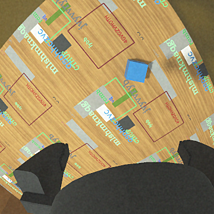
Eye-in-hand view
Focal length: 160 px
Going straight from the cube seen at column 135, row 70 to the point at column 210, row 161 covers 29.3 centimetres.
Seen from the camera, the point at column 210, row 161 lies at a depth of 6.4 centimetres.
Looking through the camera, the point at column 182, row 124 is about 43.5 centimetres away.
Seen from the camera, the cube seen at column 135, row 70 lies at a depth of 33.7 centimetres.
In this image, the depth of the point at column 121, row 4 is roughly 31.5 centimetres.
